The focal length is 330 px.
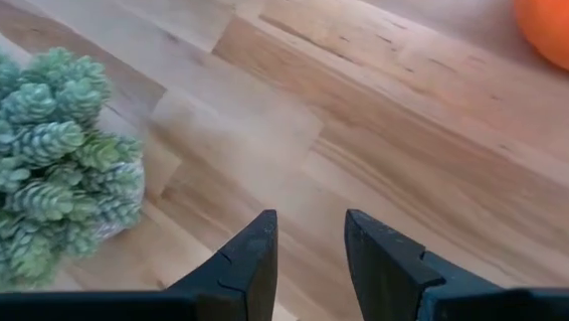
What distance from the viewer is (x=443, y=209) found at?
0.691 ft

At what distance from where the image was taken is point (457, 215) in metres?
0.208

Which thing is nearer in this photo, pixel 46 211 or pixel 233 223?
pixel 46 211

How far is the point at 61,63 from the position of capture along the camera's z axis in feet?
0.656

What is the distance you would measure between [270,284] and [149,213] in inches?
8.29

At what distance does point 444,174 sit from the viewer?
21.4 centimetres

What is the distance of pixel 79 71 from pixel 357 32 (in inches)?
7.35

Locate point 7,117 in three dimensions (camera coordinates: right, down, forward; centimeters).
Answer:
(-14.1, -2.2, 16.5)

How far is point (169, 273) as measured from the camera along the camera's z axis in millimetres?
254

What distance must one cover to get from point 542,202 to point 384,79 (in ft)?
0.411

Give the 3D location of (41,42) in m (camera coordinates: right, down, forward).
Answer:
(-0.248, -0.120, 0.333)

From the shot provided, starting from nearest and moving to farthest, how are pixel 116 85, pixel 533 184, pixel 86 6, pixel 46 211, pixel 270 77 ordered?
pixel 46 211 → pixel 533 184 → pixel 270 77 → pixel 116 85 → pixel 86 6

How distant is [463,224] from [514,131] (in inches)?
2.67

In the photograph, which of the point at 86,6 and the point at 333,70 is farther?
the point at 86,6

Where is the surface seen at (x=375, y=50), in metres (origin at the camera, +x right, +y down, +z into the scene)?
(0.067, -0.080, 0.240)

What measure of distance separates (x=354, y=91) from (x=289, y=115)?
0.051 metres

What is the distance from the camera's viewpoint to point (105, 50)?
1.012 ft

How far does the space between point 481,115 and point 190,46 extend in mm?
232

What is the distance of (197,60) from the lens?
0.280 m

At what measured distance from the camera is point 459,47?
22.4 cm

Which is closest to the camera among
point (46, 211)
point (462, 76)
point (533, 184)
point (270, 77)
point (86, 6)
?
point (46, 211)

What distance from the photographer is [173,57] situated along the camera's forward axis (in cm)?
28.7
